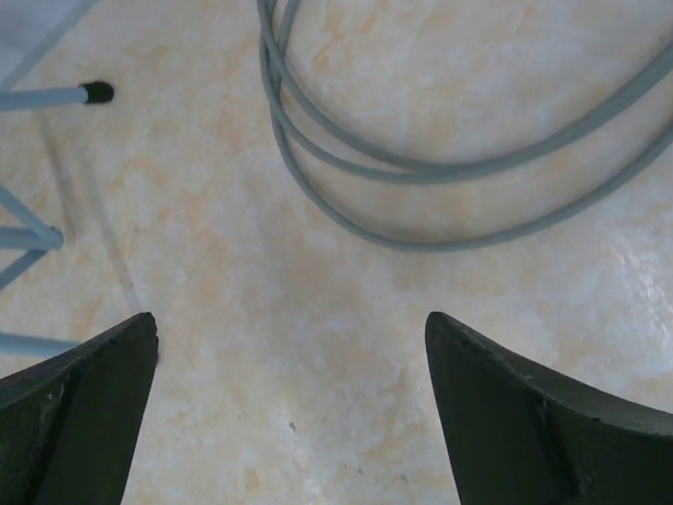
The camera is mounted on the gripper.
<question>Who's farther from the camera here, the spot at pixel (562, 104) or the spot at pixel (23, 70)?</question>
<answer>The spot at pixel (23, 70), I'd say.</answer>
<question>How far is the spot at pixel (407, 108) from where the picture was taken?</question>
<answer>The camera is 31.1 centimeters from the spot at pixel (407, 108).</answer>
<question>Identify whichever of the spot at pixel (53, 229) and the spot at pixel (552, 30) lies farther from the camera.</question>
<answer>The spot at pixel (53, 229) is further.</answer>
<question>Estimate how far from the lens the spot at pixel (608, 288) is.</question>
<answer>Maybe 27.1 centimeters.</answer>
<question>Give me the range from the camera to the spot at pixel (253, 411).</question>
<answer>Roughly 35.0 centimeters from the viewpoint.</answer>
<question>Compute the norm of the vector from the spot at pixel (253, 411) to the spot at pixel (407, 108).</question>
<answer>Close to 24.1 centimeters.</answer>
